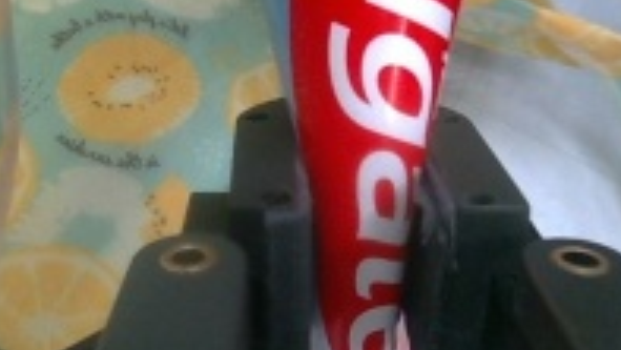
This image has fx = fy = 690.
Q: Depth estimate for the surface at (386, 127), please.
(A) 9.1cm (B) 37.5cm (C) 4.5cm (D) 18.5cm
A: (A) 9.1cm
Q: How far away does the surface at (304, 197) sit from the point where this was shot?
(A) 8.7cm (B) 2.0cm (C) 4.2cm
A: (A) 8.7cm
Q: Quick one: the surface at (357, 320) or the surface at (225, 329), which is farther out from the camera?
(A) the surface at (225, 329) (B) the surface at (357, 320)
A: (B) the surface at (357, 320)
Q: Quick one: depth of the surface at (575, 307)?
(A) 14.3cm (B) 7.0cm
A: (B) 7.0cm
